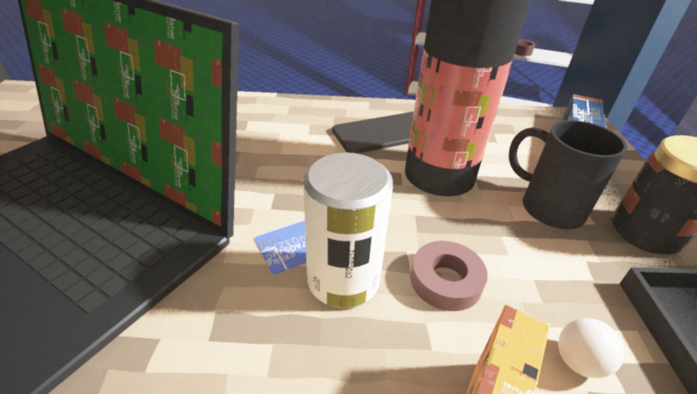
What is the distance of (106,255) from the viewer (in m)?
0.371

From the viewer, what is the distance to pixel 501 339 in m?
0.247

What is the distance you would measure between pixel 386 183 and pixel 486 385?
0.141m

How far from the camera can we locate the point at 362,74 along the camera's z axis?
8.203 feet

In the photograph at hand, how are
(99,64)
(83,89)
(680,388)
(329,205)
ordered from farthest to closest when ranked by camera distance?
1. (83,89)
2. (99,64)
3. (680,388)
4. (329,205)

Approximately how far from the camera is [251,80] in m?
2.370

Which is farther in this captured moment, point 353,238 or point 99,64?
point 99,64

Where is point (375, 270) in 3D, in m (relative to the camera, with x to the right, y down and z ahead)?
(0.022, 0.060, 0.333)

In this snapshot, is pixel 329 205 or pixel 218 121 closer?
pixel 329 205

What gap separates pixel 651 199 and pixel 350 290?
11.95 inches

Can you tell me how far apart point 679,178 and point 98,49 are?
22.07 inches

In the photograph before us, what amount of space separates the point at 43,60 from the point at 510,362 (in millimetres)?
554

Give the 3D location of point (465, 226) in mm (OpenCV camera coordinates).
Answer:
(126, 32, 437)

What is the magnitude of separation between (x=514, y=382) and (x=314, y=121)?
45.3 cm

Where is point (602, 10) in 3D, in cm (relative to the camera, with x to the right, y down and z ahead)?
(94.5, -69.5, 151.0)

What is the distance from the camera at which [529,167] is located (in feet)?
1.728

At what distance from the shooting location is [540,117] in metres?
0.633

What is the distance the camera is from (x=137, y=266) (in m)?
0.363

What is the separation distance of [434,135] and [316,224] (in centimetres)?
19.8

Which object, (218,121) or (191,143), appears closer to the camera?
(218,121)

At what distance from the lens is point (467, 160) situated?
44.5 cm

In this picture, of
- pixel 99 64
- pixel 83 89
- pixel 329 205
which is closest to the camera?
pixel 329 205

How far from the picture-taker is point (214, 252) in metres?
0.386
